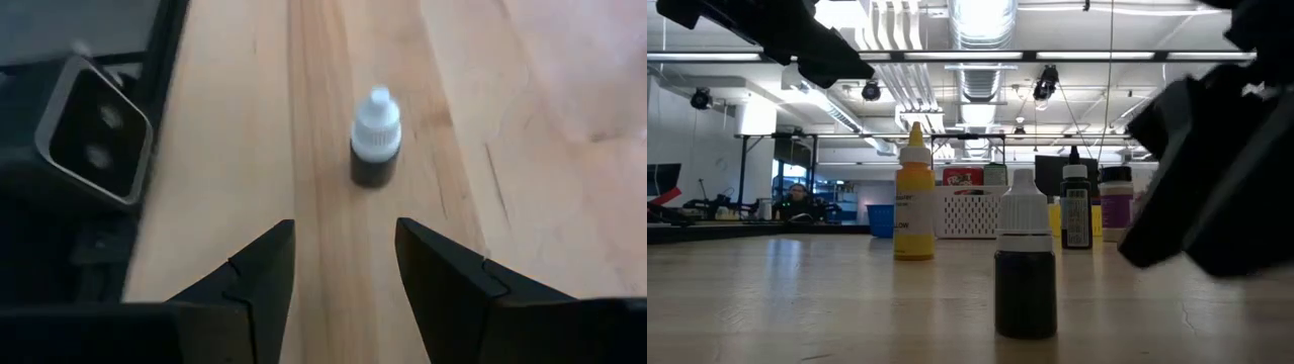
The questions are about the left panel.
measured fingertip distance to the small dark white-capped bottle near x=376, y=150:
3 cm
